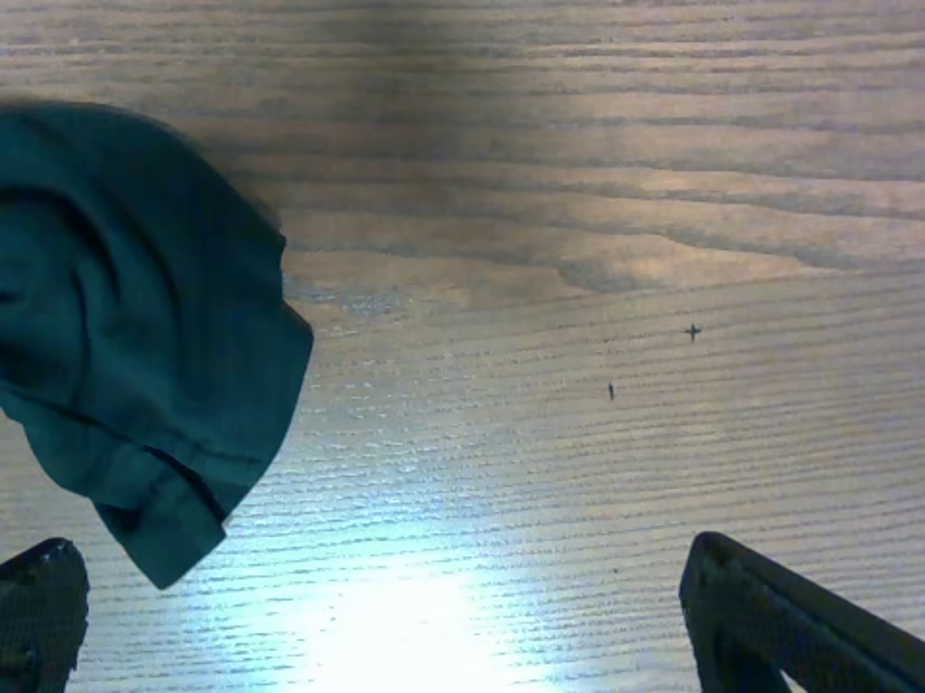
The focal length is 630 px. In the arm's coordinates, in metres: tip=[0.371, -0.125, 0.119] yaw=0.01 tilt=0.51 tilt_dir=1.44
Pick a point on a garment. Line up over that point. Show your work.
Garment: pixel (12, 258)
Going straight down, the gripper lands at: (337, 459)
Error right in the picture ≈ -0.099 m
Error up in the picture ≈ 0.063 m
Picture right, in the arm's axes = (cos(yaw), sin(yaw)) = (cos(0.01), sin(0.01)) = (1.000, 0.010)
Picture up, in the arm's axes = (-sin(yaw), cos(yaw)) = (-0.010, 1.000)
Move = error right × picture right + error up × picture up = -0.099 × (1.000, 0.010) + 0.063 × (-0.010, 1.000) = (-0.100, 0.062) m
Goal = tip + move = (0.371, -0.125) + (-0.100, 0.062) = (0.271, -0.063) m
Distance to move = √((-0.100)² + 0.062²) = 0.118 m
Already lined up (within 0.02 m)? 0.118 ≥ 0.02, so no
